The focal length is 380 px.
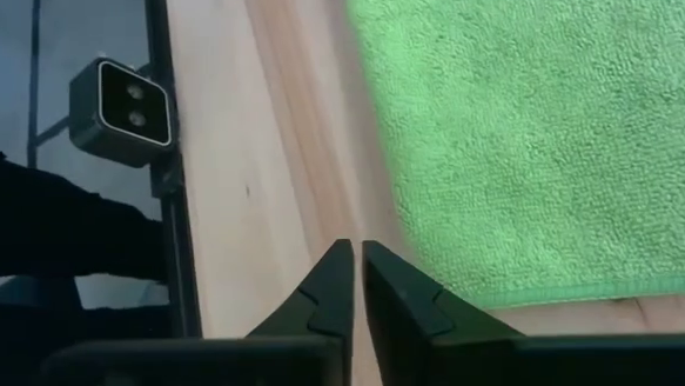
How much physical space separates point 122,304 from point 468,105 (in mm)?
224

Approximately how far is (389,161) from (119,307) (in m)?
0.185

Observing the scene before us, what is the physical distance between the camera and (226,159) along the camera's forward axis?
0.719 ft

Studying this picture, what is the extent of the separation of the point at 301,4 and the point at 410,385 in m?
0.215

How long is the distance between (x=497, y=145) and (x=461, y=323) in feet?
0.384

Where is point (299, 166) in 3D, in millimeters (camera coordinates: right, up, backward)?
(-23, 14, -199)

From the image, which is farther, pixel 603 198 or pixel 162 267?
pixel 162 267

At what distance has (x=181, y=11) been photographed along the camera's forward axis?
266mm

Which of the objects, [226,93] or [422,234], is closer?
[422,234]

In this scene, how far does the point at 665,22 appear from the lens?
148mm

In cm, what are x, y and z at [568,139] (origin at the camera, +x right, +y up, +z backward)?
(8.9, 2.1, -15.3)

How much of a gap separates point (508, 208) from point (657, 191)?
49mm

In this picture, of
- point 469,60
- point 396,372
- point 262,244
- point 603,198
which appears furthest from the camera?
point 262,244

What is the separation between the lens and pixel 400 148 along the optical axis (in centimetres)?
17.9

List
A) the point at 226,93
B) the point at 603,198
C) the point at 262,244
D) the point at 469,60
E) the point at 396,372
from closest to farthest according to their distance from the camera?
1. the point at 396,372
2. the point at 603,198
3. the point at 469,60
4. the point at 262,244
5. the point at 226,93

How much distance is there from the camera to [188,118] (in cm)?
23.9

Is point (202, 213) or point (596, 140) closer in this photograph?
point (596, 140)

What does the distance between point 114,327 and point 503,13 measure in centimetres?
27.1

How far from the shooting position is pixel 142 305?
22.1 cm

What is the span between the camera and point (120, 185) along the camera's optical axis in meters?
0.246

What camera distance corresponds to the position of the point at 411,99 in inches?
7.18

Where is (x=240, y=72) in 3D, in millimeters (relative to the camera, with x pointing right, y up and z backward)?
(-62, 73, -230)

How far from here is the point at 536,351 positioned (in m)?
0.036
